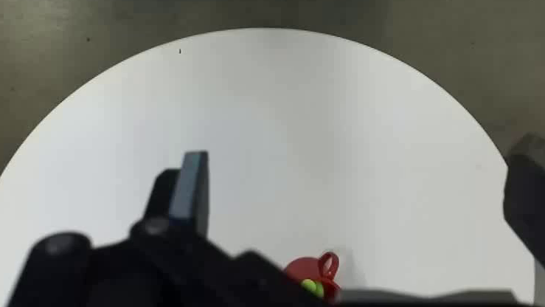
How far away from the viewer does the surface at 115,282 sit in m?
=> 0.110m
I'm trying to figure out if the surface at 217,283 or the surface at 500,41 is closer to the camera. Which?
=> the surface at 217,283
How far off is the surface at 478,65 from whoever took this picture in m?
=> 1.676m
Guess how far the surface at 40,272 is from the lens. Use m.
=> 0.100m
Is the camera more than 0.07m away from the surface at 243,257? Reply YES or NO.
=> YES
Guess how far the surface at 164,268 is from the lens. Use m.
=> 0.105m
The surface at 115,282 and the surface at 40,272: distance in m?
=> 0.015m
